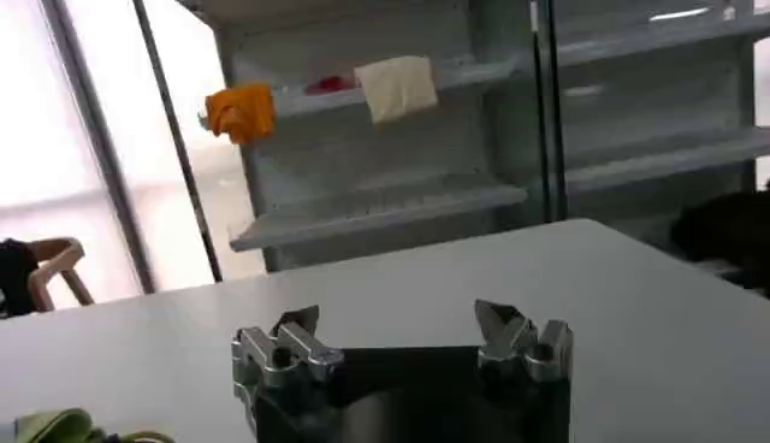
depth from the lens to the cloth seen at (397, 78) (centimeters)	110.9
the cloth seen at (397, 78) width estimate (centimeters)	18.8
